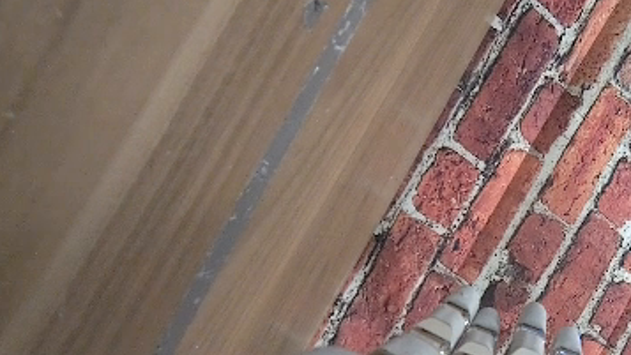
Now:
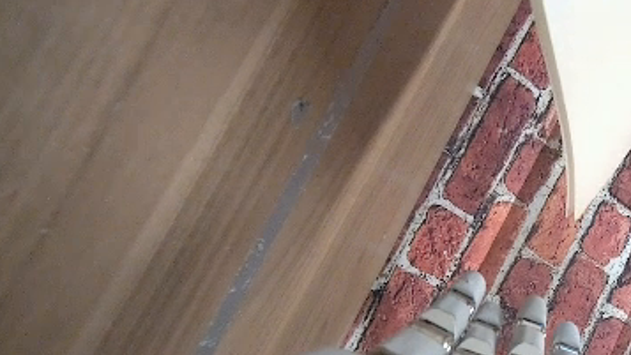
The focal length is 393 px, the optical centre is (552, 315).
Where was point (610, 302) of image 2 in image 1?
[622, 266]
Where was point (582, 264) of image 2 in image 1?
[596, 223]
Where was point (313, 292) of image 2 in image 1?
[316, 230]
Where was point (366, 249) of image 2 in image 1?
[370, 191]
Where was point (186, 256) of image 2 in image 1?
[182, 172]
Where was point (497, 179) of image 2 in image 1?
[512, 124]
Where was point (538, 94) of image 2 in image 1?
[561, 32]
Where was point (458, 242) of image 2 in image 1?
[468, 190]
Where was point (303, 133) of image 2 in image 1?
[315, 39]
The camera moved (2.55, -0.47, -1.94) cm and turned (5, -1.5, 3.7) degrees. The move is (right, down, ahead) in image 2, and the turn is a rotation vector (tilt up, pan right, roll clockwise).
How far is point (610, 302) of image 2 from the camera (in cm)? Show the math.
Match in image 1: (622, 266)
Lens distortion: small
Corrected for the turn = (622, 266) rotated by (-5, 1.5, -3.7) degrees = (630, 296)
Parallax in x = 630 − 610 = 20 px
Pixels from centre = 630 − 552 = 78 px
Depth = (focal length × move right − pixels from centre × move ahead) / parallax = (393 × 2.55 − 78 × (-1.94)) / 20 = (1002.15 − (-151.32)) / 20 = 1153.47 / 20 = 57.7 cm
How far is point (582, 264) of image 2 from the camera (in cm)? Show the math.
Match in image 1: (596, 223)
Lens distortion: small, but non-square pixels can throw off triangulation
Depth by eye ≈ 56.4 cm
